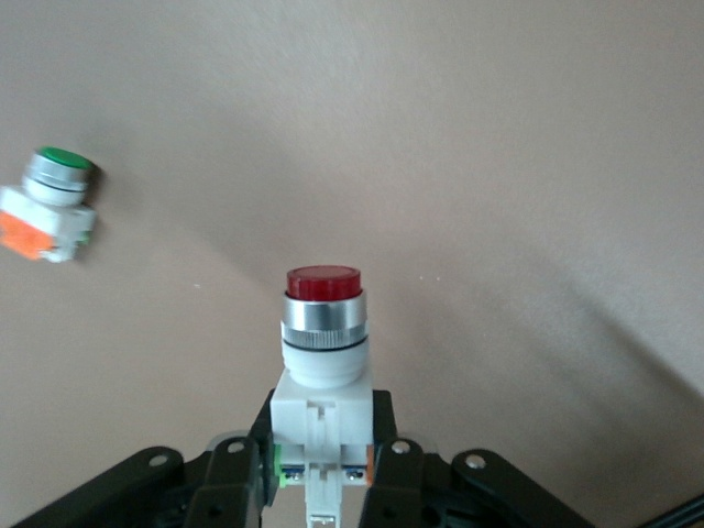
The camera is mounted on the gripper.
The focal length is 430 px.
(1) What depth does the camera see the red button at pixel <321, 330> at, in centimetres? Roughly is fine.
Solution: approx. 13 cm
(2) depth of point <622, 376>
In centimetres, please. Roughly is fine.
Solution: approx. 25 cm
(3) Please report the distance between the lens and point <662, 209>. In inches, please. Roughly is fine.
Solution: approx. 9 in
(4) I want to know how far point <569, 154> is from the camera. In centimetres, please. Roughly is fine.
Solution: approx. 22 cm
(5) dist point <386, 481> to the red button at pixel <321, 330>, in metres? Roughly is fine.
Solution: approx. 0.05 m
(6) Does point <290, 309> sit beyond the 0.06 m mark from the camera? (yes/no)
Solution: yes
